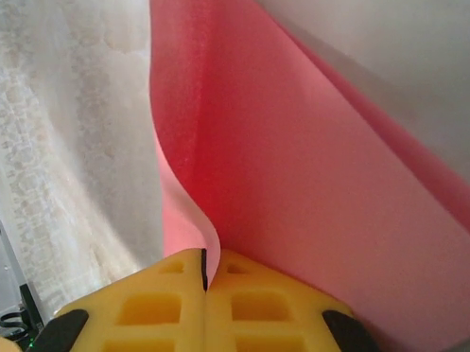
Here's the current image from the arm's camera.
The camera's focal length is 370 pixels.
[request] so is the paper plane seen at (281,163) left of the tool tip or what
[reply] no
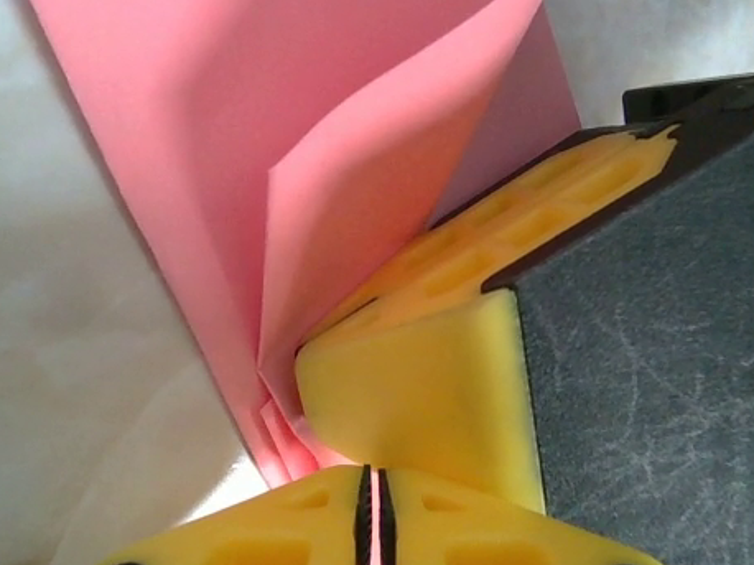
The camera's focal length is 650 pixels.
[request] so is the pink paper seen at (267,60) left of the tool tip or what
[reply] yes
